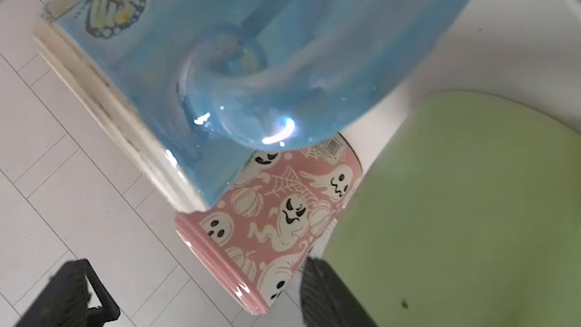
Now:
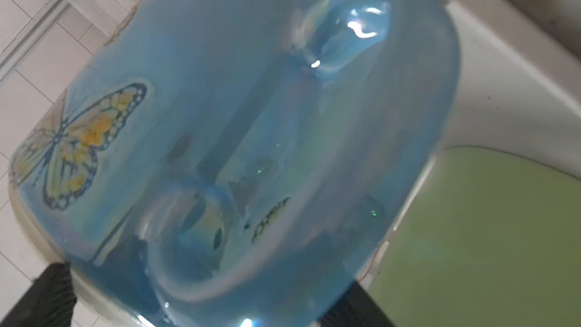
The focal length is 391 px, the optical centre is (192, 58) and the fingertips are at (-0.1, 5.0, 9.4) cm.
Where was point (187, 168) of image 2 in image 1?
[232, 20]
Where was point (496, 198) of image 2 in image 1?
[472, 127]
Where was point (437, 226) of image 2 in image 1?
[415, 152]
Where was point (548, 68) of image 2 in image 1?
out of view
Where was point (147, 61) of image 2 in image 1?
out of view
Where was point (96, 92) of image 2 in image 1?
out of view
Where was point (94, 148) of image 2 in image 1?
out of view
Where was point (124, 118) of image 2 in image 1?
out of view
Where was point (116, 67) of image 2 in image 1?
out of view
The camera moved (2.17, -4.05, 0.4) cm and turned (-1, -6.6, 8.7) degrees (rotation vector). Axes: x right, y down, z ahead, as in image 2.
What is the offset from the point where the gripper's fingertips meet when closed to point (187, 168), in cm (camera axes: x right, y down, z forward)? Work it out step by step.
Match in image 1: (232, 20)
Lens distortion: small
With the camera's turn undone = (232, 20) rotated by (1, 6.6, -8.7) degrees = (271, 3)
Parallax in y = 3 - 168 = -165 px
Pixels from centre = 3 - 58 = -55 px
Depth = (focal length · move down - pixels from centre · move ahead) / parallax = (391 · (-4.05) - (-55) · 0.4) / (-165) = (-1583.55 - (-22)) / (-165) = -1561.55 / (-165) = 9.5 cm
Right of the camera ≈ -0.1 cm
Down from the camera ≈ 2.5 cm
From the fingertips = (right, down, depth) - fingertips = (-0.1, 2.5, 9.5) - (-0.1, 5.0, 9.4) = (0.0, -2.5, 0.1) cm
Between the fingers? no
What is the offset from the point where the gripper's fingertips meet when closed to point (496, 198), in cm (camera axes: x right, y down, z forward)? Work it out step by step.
Match in image 1: (472, 127)
Lens distortion: small
With the camera's turn undone = (472, 127) rotated by (1, 6.6, -8.7) degrees = (554, 76)
Parallax in y = 76 - 198 = -122 px
Pixels from centre = 76 - 58 = 18 px
Depth = (focal length · move down - pixels from centre · move ahead) / parallax = (391 · (-4.05) - 18 · 0.4) / (-122) = (-1583.55 - 7.2) / (-122) = -1590.75 / (-122) = 13.0 cm
Right of the camera ≈ 10.2 cm
Down from the camera ≈ 4.3 cm
From the fingertips = (right, down, depth) - fingertips = (10.2, 4.3, 13.0) - (-0.1, 5.0, 9.4) = (10.3, -0.7, 3.6) cm
Between the fingers? no
